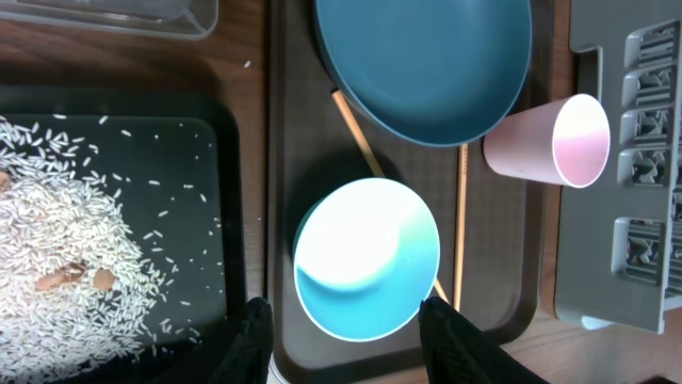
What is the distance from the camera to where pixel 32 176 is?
207 mm

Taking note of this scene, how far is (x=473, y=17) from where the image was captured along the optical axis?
321 millimetres

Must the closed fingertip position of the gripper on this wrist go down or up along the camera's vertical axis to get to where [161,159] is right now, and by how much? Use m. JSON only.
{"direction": "up", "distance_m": 0.056}

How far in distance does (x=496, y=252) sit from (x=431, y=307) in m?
0.315

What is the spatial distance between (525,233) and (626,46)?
217 mm

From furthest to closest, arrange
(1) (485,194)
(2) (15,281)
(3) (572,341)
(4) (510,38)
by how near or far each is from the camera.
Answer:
(3) (572,341) → (1) (485,194) → (4) (510,38) → (2) (15,281)

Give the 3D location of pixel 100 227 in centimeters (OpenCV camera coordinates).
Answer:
(-15.7, 2.3, 22.2)

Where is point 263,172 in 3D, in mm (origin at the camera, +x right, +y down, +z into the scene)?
(-61, -16, 264)

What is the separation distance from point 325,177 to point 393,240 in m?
0.084

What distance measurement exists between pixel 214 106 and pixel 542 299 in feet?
1.354

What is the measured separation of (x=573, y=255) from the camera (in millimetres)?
397

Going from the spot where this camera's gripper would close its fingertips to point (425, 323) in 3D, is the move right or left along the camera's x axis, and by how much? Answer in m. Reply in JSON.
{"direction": "right", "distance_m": 0.023}

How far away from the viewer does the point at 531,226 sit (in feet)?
1.266

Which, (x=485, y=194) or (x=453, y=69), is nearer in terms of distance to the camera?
(x=453, y=69)

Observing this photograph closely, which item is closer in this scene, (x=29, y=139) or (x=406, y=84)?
(x=29, y=139)

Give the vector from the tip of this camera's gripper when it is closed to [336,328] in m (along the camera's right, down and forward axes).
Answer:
(-0.005, 0.066, 0.160)

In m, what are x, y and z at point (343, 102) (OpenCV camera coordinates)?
(0.000, -0.074, 0.288)

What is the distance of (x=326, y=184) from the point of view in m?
0.285

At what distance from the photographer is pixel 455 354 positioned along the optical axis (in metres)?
0.068

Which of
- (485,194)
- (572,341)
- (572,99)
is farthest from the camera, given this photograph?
(572,341)

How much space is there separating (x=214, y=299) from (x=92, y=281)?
7.8 cm

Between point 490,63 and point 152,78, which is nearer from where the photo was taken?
point 152,78

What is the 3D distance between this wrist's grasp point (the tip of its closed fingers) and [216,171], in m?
0.187

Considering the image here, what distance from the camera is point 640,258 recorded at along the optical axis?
0.343 m

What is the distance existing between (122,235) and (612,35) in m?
0.493

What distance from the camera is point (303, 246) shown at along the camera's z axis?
0.271 meters

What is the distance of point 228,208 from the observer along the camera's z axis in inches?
9.86
